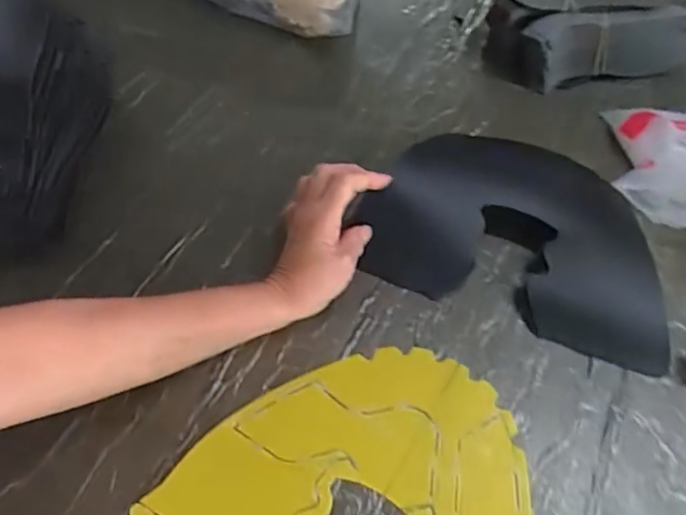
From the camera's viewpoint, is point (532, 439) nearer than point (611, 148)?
Yes

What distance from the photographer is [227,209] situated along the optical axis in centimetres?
62.7

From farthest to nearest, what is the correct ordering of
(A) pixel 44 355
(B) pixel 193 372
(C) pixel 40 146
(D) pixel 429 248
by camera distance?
(D) pixel 429 248 > (B) pixel 193 372 > (C) pixel 40 146 > (A) pixel 44 355

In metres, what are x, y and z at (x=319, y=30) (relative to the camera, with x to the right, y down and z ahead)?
(-0.027, -0.259, 0.673)

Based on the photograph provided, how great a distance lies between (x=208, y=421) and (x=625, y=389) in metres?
0.32

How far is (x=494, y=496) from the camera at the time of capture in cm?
41.3

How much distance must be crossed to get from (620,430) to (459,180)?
0.790 ft

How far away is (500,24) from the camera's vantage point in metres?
0.65

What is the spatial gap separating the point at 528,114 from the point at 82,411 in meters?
0.52

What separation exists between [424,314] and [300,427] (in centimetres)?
13.9

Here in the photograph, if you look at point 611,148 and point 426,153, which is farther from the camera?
point 611,148

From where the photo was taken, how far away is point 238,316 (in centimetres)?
43.3

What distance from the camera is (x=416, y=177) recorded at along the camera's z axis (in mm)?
533

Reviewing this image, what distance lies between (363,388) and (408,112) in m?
0.31

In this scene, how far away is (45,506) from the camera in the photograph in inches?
15.91

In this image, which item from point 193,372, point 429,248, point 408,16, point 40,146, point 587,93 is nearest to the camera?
point 40,146

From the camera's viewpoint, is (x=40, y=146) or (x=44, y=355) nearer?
(x=44, y=355)

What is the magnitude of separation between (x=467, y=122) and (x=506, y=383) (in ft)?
0.93

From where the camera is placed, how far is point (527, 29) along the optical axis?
0.62 m

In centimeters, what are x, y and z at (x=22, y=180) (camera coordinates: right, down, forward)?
(-22.8, -5.5, 41.5)

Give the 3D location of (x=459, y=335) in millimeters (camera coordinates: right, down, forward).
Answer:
(95, 63, 482)

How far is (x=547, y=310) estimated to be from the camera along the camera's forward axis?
49.0cm

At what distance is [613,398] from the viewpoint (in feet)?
1.49
